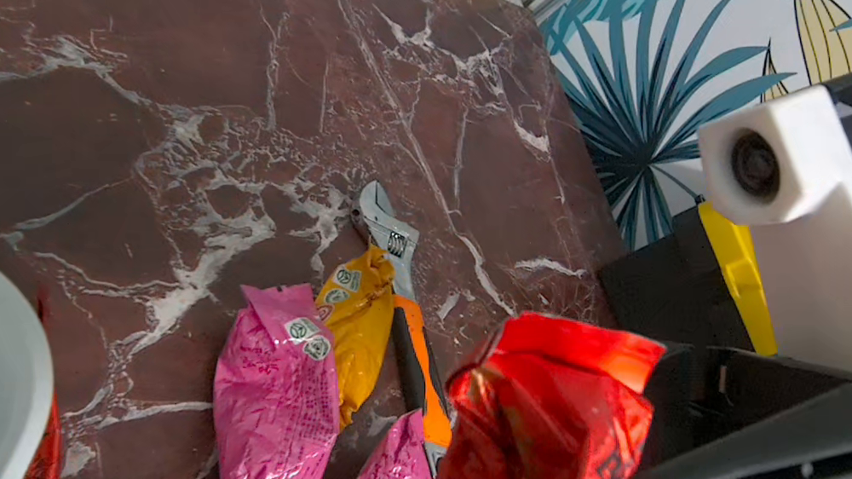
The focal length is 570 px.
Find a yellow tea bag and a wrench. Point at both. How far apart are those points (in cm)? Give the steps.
Yellow tea bag: at (355, 297), depth ~ 32.6 cm
Wrench: at (378, 226), depth ~ 41.0 cm
Difference in the image plane ~ 3.9 cm
Depth difference = 41.0 - 32.6 = 8.4 cm
Total distance = sqrt(difference in the image plane**2 + depth difference**2) = sqrt(3.9**2 + 8.4**2) = 9.3 cm
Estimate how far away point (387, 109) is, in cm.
48.4
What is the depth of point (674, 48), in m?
0.733
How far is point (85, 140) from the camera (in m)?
0.296
